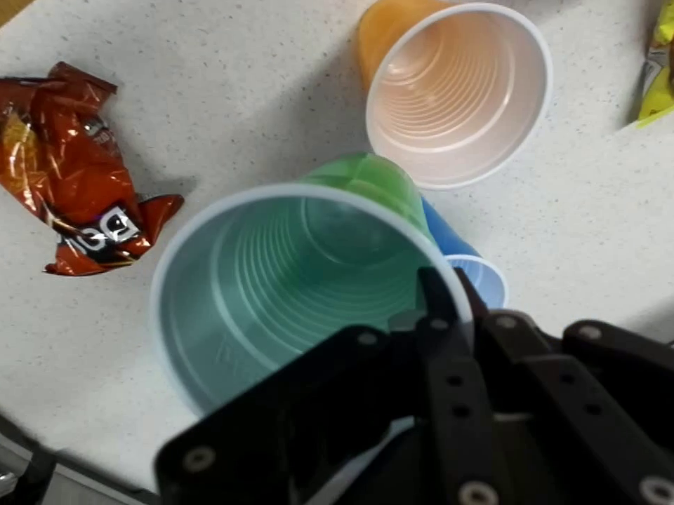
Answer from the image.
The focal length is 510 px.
**What distance is there between point (x=86, y=294) and point (x=417, y=340)? I need it in cm. A rough figure will do. Digits only.**
37

**Estimate the distance between the camera and point (x=50, y=427). I need it in cm. A rough figure will do. Digits only.**
51

**Need depth of point (x=241, y=285) from the camera. I need it in cm. A rough figure will do. Digits only.**
19

**Which is closest to the camera between point (x=29, y=439) and point (x=332, y=315)?**
point (x=332, y=315)

